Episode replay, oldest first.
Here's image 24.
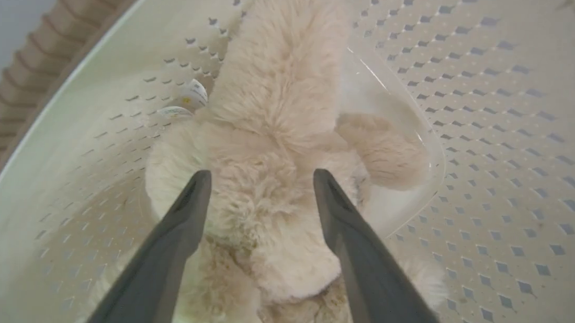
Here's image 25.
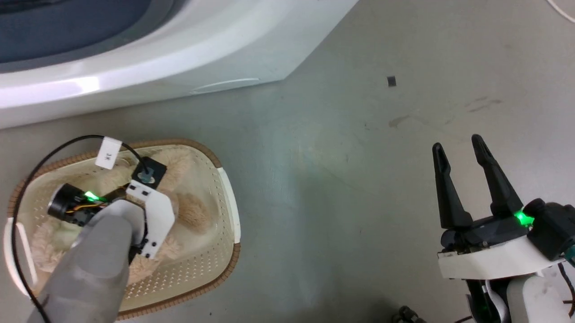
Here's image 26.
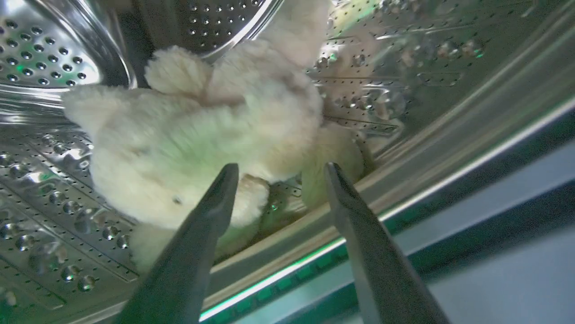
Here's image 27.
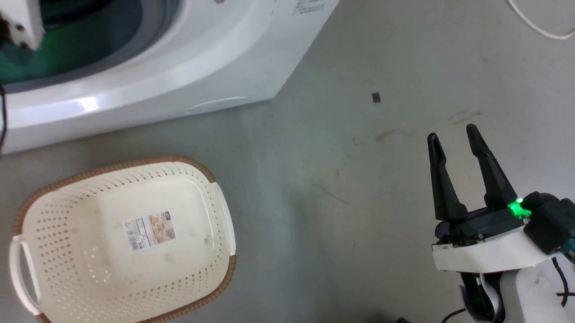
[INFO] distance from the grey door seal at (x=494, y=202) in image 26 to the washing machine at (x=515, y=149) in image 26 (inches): 1
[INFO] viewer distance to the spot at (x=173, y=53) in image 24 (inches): 4
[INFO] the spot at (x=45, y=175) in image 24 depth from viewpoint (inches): 5
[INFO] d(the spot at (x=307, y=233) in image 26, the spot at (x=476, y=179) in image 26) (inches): 4
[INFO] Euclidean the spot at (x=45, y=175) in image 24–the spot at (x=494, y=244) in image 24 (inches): 10
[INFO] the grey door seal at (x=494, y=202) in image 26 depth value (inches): 3
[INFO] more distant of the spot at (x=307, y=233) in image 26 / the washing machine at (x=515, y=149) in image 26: spot at (x=307, y=233) in image 26
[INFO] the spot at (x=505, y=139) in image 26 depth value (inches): 3
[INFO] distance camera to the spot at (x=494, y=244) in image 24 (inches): 7
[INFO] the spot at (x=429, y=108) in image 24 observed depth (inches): 8
